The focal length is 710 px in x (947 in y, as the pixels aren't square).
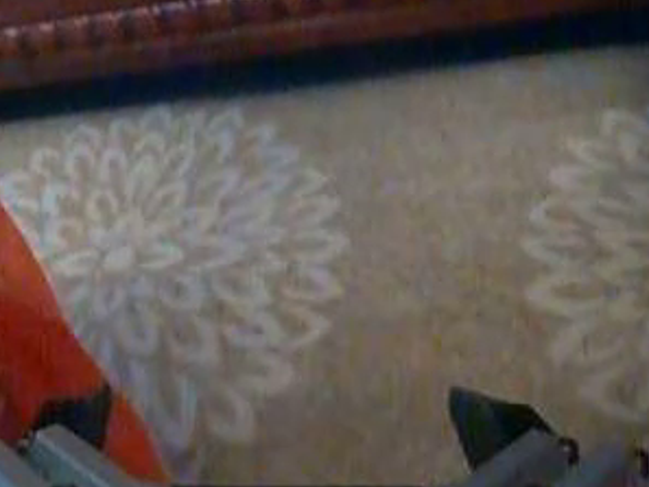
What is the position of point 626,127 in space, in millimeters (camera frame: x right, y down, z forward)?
(303, -90, 760)

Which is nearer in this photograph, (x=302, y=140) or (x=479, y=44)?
(x=302, y=140)

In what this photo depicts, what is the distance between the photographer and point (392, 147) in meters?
0.78

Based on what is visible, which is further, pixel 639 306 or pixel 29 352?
pixel 639 306

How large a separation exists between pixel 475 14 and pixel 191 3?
0.30 m

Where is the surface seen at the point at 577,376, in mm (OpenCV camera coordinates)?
(189, 74, 573)

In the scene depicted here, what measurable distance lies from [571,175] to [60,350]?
55.9 cm

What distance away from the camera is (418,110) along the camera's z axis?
2.675ft

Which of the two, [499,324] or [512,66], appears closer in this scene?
[499,324]

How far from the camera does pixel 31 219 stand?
0.75 meters

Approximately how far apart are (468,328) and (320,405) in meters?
0.14

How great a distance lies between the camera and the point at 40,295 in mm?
288

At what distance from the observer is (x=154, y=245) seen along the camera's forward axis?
2.340 ft

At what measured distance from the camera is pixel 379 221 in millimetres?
705

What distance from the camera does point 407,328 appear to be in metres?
0.62

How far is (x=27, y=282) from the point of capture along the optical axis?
0.942 ft

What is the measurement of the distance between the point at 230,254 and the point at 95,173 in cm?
21.3

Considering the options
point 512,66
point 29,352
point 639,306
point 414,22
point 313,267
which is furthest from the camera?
point 512,66

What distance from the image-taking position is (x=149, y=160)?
0.81 m

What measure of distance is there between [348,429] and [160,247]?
0.26 m

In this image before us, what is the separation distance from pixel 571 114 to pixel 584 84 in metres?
0.05

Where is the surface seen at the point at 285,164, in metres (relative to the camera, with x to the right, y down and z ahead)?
(-0.045, -0.065, 0.777)

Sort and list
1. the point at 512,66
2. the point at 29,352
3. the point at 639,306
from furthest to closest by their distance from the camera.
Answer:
the point at 512,66 > the point at 639,306 > the point at 29,352
